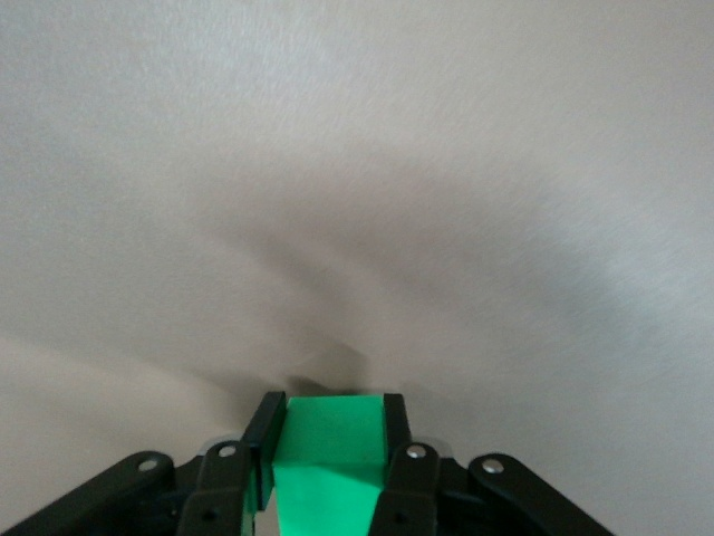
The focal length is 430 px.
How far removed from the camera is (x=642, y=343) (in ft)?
0.546

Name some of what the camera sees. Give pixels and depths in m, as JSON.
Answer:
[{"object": "green cube", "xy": [331, 436], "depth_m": 0.135}]

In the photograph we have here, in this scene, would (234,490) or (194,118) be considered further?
(194,118)

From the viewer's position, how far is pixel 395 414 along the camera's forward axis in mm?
142

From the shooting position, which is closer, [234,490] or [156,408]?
[234,490]

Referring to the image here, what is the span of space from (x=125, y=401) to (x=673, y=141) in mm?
226

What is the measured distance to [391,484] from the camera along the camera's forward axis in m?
0.103

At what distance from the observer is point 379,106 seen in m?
0.142

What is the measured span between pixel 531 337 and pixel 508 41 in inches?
4.12

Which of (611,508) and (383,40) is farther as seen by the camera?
(611,508)

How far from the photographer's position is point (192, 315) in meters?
0.165

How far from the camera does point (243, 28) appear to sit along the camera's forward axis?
0.136m

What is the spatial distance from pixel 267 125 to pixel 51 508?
11.9cm

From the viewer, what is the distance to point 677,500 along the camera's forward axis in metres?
0.189

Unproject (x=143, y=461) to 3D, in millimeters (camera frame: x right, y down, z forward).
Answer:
(-56, 49, 111)

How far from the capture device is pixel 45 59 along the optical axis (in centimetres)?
13.9

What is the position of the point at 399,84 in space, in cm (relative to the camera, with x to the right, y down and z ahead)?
(1.3, -6.1, 14.0)

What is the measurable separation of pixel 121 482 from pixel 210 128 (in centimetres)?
10.8
